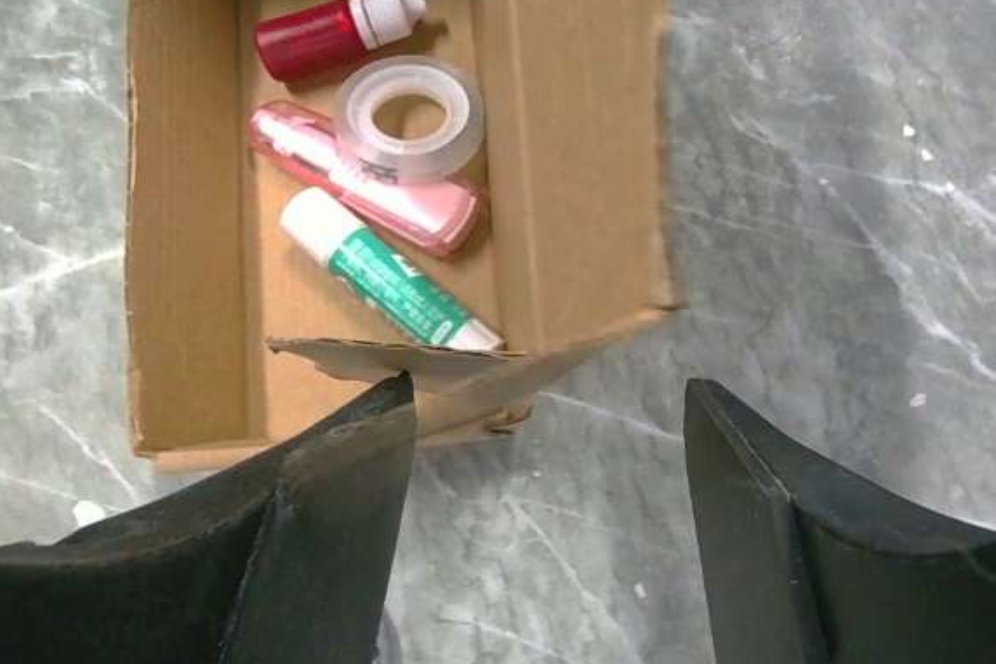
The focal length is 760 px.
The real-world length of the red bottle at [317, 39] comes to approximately 0.06m.
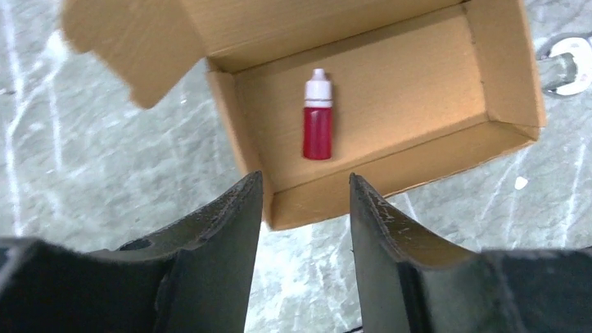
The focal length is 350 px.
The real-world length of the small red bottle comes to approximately 0.06m.
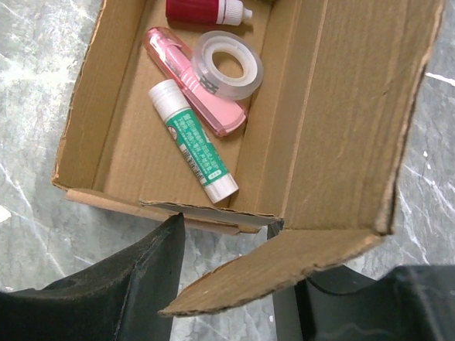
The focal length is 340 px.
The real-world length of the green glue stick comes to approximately 0.08m.
